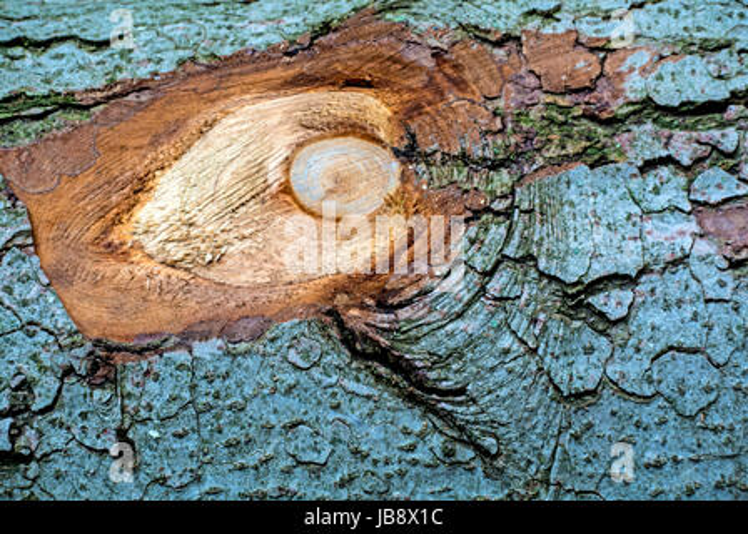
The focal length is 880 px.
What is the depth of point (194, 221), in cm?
32.3
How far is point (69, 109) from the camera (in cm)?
32.4
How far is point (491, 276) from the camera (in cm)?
31.0
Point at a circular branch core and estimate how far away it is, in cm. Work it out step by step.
Pixel: (343, 176)
Edges: (291, 179), (399, 172)
Apparent size = sqrt((399 - 291)^2 + (179 - 172)^2) = 108 px
Real size ≈ 4.0 cm
Depth = focal length * real size / apparent size = 880 * 4.0 / 108 = 32.6 cm
